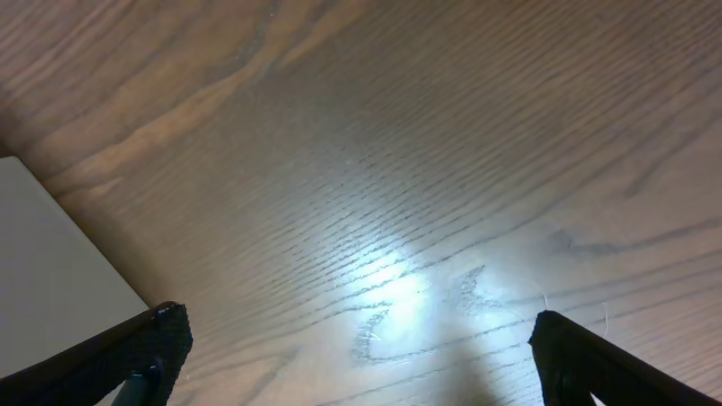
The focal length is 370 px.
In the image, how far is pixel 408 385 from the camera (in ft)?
0.971

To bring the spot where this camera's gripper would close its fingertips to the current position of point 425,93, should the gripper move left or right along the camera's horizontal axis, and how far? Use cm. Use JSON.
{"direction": "right", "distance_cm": 4.1}

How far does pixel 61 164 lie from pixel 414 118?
247 mm

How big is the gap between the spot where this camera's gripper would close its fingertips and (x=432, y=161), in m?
0.158

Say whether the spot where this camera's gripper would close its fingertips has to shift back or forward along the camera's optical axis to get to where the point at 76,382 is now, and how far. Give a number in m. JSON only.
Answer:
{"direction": "back", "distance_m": 0.035}

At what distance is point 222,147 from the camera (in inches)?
9.51

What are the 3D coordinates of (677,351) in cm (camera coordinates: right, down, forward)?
(23.3, 10.9, 26.4)

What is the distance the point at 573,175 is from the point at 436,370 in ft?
0.583

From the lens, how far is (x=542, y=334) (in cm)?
9.3

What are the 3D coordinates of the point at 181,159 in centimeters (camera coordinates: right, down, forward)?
(-12.0, -2.8, 24.7)

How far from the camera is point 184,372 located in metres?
0.313

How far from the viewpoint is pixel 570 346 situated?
81 mm

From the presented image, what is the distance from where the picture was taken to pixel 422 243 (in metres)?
0.252

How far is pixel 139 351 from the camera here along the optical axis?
0.075 meters

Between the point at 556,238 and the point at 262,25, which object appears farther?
the point at 556,238

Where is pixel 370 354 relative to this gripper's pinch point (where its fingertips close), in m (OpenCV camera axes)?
(0.010, 0.086, 0.194)

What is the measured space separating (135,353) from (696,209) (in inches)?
11.90

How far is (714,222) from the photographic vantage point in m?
0.230

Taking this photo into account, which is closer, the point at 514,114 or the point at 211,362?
the point at 514,114

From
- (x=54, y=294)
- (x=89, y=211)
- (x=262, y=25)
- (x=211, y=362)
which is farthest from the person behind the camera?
(x=211, y=362)

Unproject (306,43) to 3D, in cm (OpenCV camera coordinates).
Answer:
(-3.0, -9.3, 21.5)

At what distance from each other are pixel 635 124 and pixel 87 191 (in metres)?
0.365

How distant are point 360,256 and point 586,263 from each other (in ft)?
0.505

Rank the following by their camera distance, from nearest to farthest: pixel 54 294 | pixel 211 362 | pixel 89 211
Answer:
pixel 54 294, pixel 89 211, pixel 211 362

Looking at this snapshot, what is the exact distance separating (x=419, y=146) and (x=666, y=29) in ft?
0.477

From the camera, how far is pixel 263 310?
0.283m

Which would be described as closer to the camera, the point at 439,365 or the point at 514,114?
the point at 514,114
